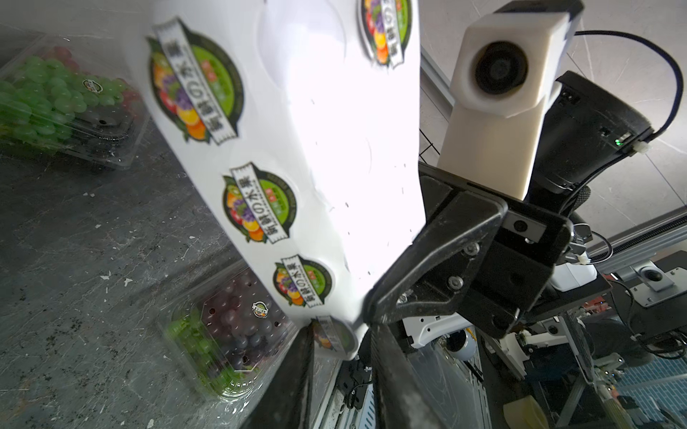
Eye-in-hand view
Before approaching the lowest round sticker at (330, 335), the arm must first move 0.5 cm left and 0.5 cm up.
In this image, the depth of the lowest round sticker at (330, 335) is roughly 9.2 cm.
